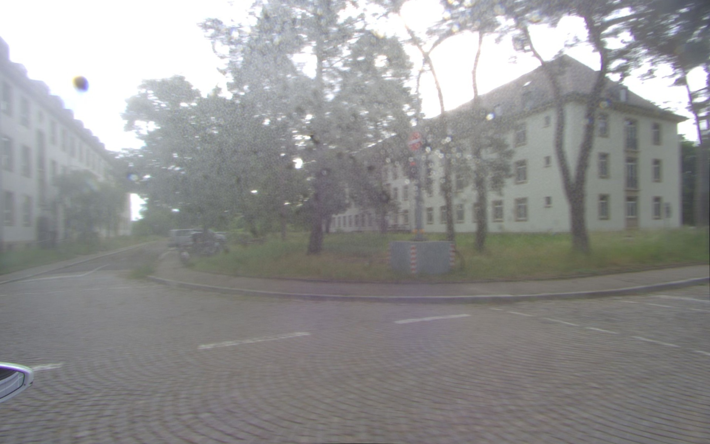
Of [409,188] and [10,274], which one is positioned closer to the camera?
[10,274]

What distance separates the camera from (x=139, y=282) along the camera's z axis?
448 inches

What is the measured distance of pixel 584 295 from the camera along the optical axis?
27.4 feet

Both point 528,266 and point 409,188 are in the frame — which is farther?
point 409,188

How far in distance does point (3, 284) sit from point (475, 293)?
14142 millimetres

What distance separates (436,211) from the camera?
155 feet

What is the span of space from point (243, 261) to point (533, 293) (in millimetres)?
9458

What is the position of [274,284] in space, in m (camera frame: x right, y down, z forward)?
(-2.28, 1.50, 10.22)

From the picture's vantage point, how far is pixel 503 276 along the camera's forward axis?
1019 cm

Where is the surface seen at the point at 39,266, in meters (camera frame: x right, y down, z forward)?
(-15.40, 1.75, 17.70)

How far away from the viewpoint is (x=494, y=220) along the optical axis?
3838 cm

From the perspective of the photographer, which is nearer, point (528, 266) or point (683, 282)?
point (683, 282)

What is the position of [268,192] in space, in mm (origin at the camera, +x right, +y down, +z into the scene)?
(-14731, -5790, 61308)

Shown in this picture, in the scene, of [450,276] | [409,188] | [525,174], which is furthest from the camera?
[409,188]

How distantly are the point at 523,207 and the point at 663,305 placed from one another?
29.9m

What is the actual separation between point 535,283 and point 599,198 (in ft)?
90.8

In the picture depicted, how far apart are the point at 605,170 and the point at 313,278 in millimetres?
32864

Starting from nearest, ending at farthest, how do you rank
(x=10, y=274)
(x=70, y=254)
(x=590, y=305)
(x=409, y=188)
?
1. (x=590, y=305)
2. (x=10, y=274)
3. (x=70, y=254)
4. (x=409, y=188)

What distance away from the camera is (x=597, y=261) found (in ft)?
38.3

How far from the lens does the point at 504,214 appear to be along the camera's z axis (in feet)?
122

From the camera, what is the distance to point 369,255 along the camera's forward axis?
55.9 feet

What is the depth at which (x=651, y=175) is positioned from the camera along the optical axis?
35.0 meters

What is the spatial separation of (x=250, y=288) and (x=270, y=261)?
486cm
